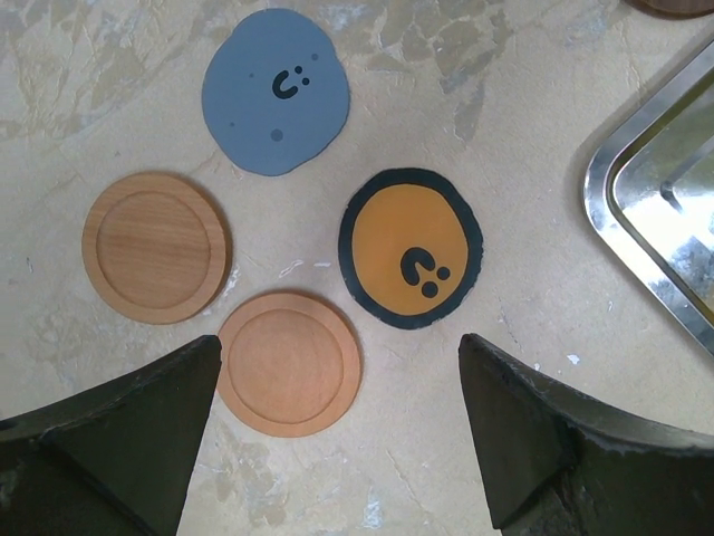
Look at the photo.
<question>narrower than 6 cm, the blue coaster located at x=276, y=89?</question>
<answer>no</answer>
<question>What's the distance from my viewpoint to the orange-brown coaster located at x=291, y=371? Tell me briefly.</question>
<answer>The range from the camera to the orange-brown coaster located at x=291, y=371 is 25.9 cm.</answer>
